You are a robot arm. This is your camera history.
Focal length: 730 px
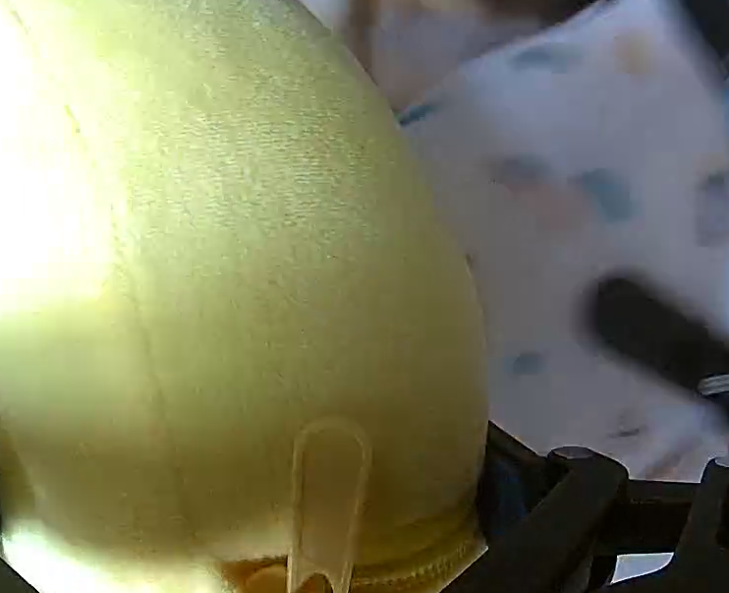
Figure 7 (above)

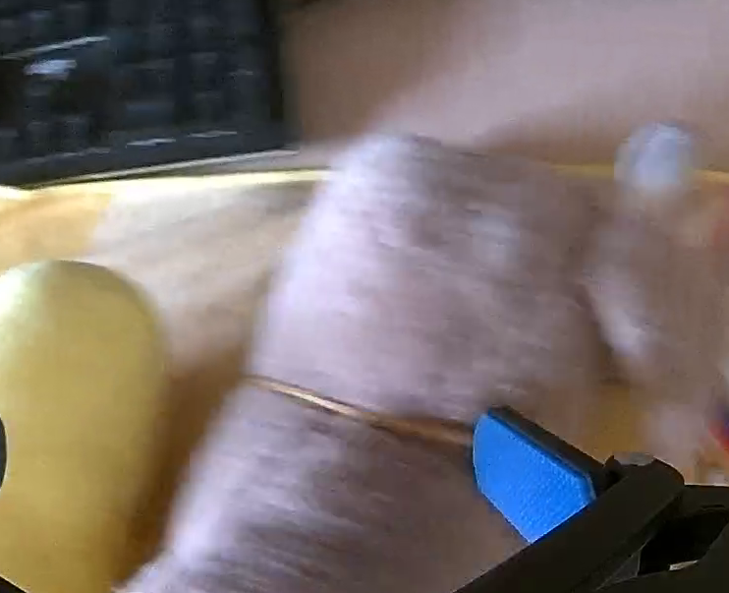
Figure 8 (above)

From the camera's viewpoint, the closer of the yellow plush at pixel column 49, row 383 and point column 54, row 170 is the yellow plush at pixel column 49, row 383.
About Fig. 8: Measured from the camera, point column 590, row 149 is thirty-one centimetres away.
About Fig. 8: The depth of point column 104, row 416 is twenty-one centimetres.
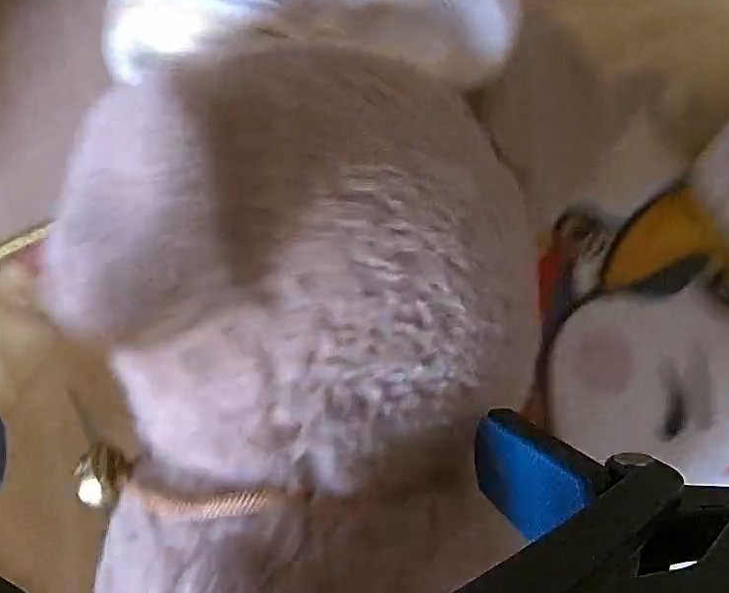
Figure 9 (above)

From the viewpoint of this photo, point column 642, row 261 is twenty-three centimetres away.
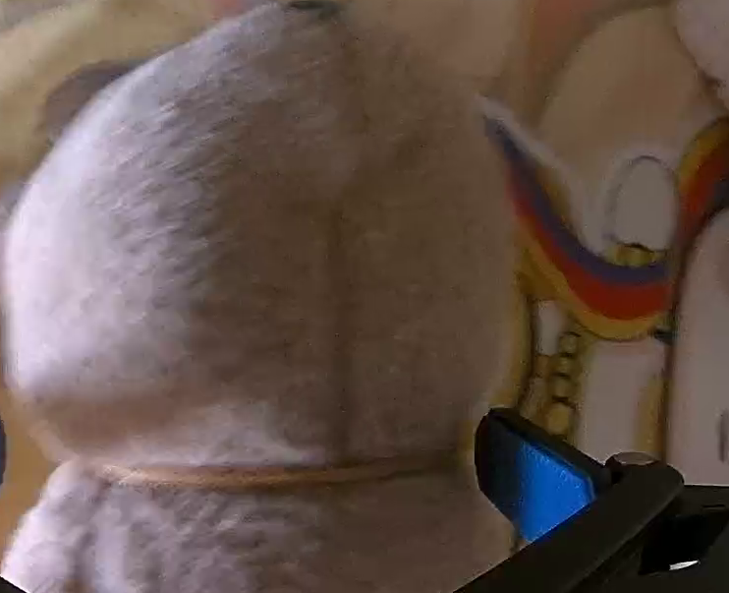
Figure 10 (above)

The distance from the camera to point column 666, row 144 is twenty-one centimetres.
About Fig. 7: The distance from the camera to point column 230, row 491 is ten centimetres.
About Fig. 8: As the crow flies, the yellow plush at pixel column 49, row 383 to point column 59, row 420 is one centimetre.
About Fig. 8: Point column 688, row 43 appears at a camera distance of thirty-three centimetres.
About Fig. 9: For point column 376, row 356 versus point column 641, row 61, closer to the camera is point column 376, row 356.
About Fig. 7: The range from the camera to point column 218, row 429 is ten centimetres.
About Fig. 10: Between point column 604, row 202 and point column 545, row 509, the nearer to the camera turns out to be point column 545, row 509.
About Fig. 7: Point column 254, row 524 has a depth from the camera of ten centimetres.
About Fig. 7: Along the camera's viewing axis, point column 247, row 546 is ten centimetres out.
